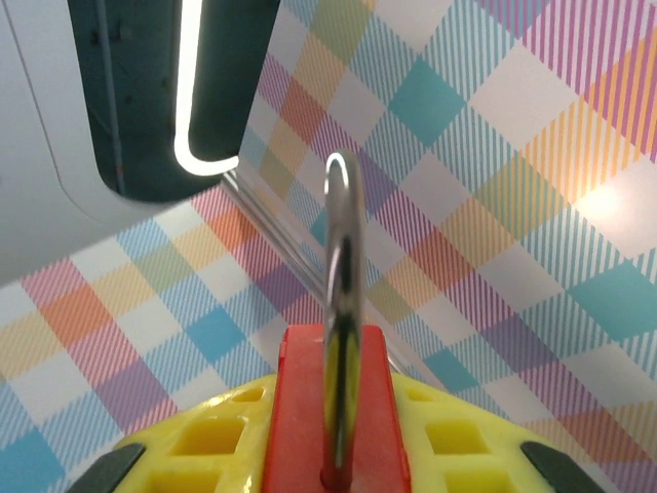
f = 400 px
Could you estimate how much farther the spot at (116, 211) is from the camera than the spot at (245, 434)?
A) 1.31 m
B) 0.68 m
A)
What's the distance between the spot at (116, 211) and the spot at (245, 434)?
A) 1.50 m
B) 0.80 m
A)
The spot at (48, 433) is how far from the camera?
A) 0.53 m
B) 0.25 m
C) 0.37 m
A)
